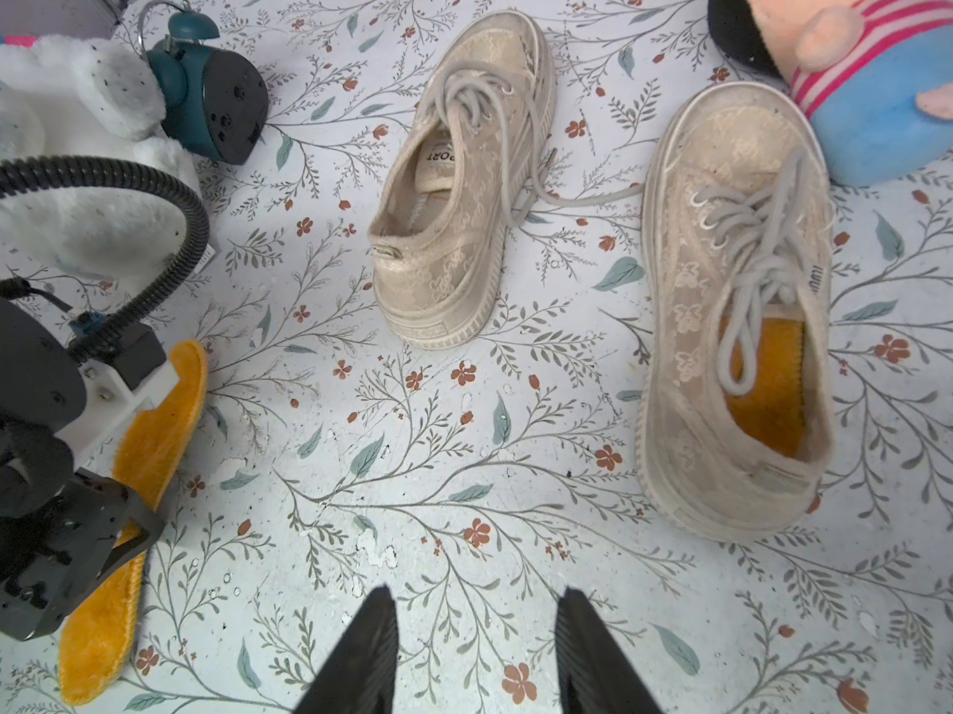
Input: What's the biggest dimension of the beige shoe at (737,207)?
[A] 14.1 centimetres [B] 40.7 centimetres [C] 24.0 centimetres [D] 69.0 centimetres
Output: C
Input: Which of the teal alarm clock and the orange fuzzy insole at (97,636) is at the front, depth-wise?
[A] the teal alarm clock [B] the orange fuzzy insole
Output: B
